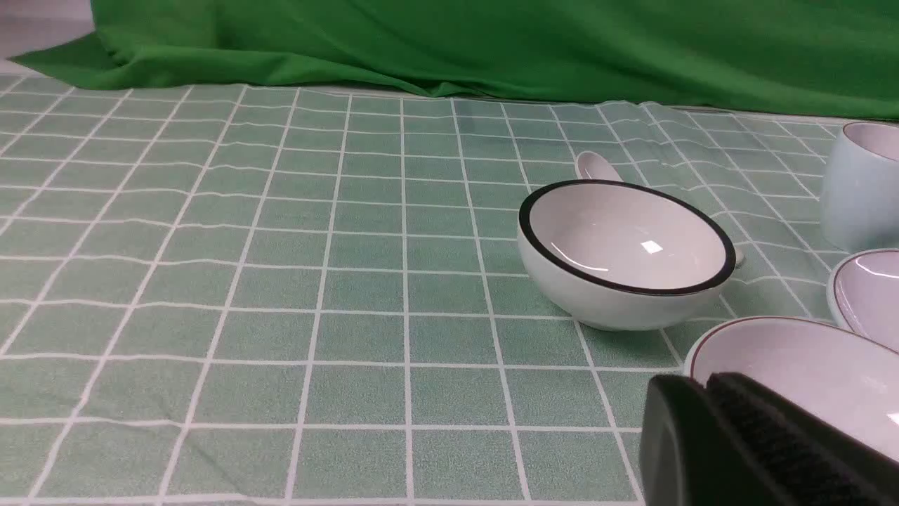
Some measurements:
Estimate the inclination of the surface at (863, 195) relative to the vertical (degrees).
15 deg

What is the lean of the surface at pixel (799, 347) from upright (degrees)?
24 deg

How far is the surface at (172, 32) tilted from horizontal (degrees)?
62 deg

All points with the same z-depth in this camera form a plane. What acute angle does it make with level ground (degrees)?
55 deg

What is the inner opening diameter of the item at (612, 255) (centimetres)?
10.5 centimeters

